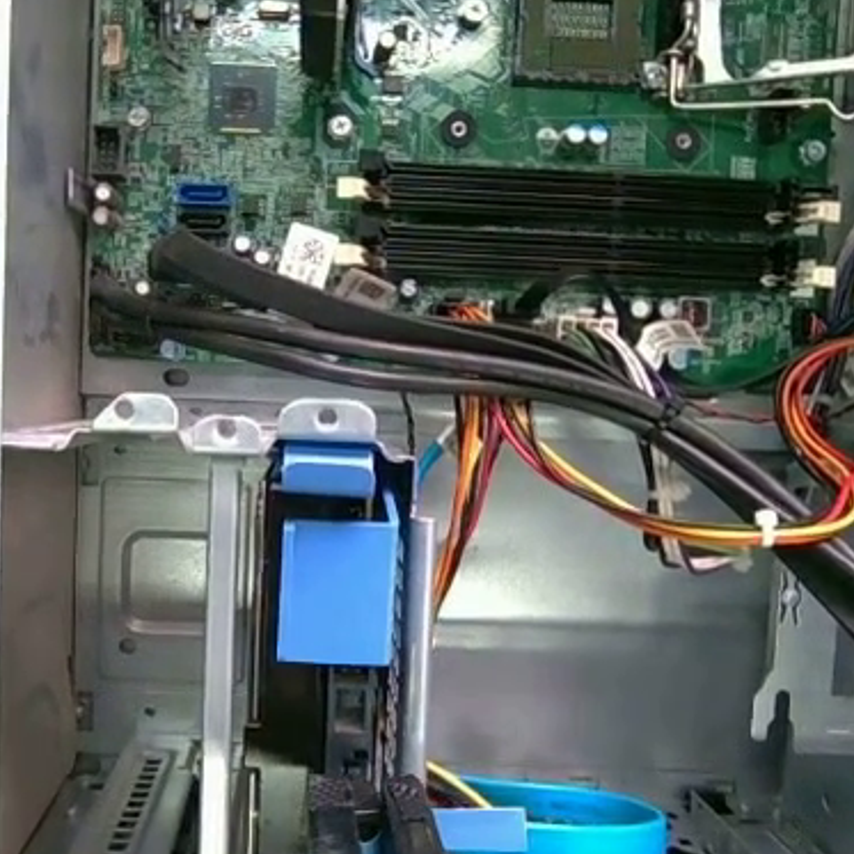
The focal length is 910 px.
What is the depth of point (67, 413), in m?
0.288
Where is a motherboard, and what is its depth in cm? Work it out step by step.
Pixel: (397, 99)
Edge pixels: (96, 112), (830, 141)
Apparent span = √((830 - 96)² + (141 - 112)²) = 735 px
Physical span ≈ 24.4 cm
Distance from the camera = focal length · physical span / apparent span = 910 · 24.4 / 735 = 30.2 cm
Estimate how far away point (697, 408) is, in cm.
29.7
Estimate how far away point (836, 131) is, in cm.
31.1
